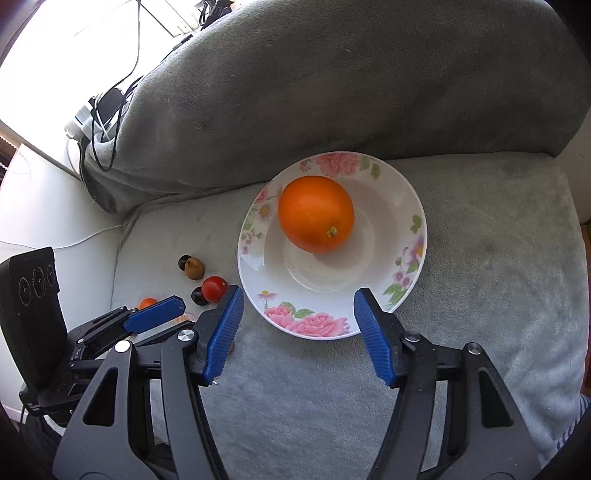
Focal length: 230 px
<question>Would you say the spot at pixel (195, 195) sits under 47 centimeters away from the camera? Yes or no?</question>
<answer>Yes.</answer>
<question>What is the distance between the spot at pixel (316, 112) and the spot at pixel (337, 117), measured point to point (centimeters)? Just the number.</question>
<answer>1.9</answer>
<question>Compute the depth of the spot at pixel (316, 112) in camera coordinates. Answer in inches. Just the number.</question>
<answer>7.1</answer>
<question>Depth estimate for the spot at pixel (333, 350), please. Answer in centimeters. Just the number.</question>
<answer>18.3</answer>
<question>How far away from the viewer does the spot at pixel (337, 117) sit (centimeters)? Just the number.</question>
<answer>18.4</answer>
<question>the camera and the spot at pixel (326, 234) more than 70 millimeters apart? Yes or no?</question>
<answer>Yes.</answer>
